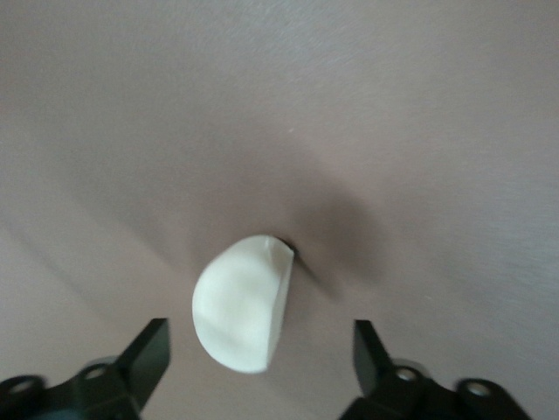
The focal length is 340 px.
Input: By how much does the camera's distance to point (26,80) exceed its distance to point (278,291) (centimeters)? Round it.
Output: 3 centimeters behind.
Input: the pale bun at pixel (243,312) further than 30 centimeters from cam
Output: No.
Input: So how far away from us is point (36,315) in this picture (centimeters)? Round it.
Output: Around 25 centimeters.
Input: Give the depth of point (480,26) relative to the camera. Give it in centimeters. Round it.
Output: That's 13 centimeters.
